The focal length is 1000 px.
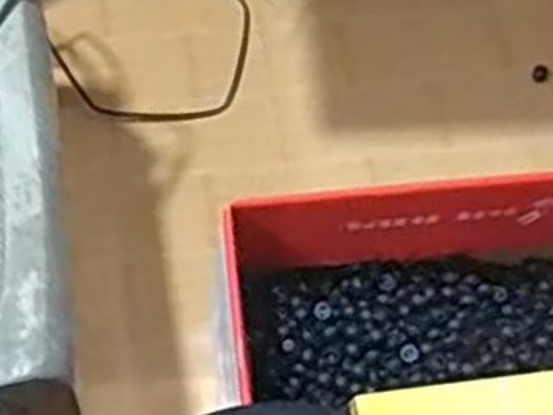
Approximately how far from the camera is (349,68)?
3.515 ft

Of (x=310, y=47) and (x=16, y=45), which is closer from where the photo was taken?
(x=16, y=45)

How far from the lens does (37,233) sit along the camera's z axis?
24.10 inches

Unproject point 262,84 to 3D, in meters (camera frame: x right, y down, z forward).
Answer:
(-0.014, -0.128, 1.036)

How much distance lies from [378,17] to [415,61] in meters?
0.066

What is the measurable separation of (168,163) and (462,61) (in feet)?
1.118

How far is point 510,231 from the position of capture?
85.6 centimetres

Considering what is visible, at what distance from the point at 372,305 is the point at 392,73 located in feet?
0.997

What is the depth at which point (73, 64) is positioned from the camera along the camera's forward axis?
102.7cm

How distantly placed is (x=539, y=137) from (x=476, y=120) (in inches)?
2.60

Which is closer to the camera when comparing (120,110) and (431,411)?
(431,411)

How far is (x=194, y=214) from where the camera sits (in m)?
0.971

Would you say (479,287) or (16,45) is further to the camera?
(479,287)

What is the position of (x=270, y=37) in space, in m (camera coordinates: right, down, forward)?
(-0.007, -0.181, 1.066)

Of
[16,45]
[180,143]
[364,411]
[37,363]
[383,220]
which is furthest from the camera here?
[180,143]

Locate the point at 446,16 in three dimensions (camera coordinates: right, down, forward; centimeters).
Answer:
(18.7, -21.1, 110.8)

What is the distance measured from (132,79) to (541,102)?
0.428 meters

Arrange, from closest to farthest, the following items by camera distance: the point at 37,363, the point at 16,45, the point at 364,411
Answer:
the point at 364,411 → the point at 37,363 → the point at 16,45

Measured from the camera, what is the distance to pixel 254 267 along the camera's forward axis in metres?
0.831

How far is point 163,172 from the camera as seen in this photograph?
984mm

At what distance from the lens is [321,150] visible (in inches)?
40.04

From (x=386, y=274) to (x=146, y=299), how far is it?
0.225m

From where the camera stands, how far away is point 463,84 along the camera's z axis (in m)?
1.073
